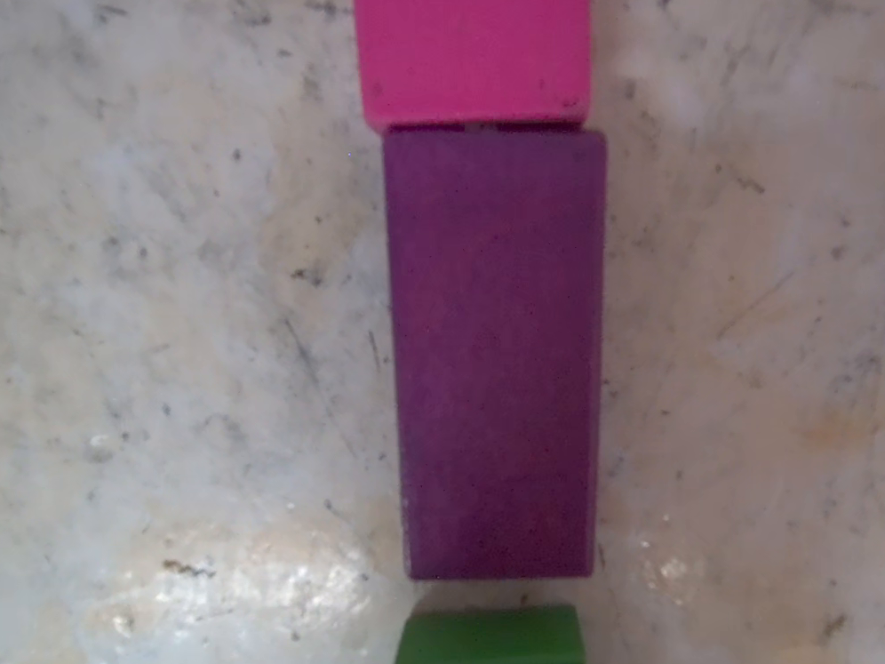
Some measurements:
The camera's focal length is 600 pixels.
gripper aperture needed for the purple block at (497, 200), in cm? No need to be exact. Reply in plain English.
About 3 centimetres across.
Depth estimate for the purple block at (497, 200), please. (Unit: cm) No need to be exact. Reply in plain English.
The camera is 8 centimetres from the purple block at (497, 200).
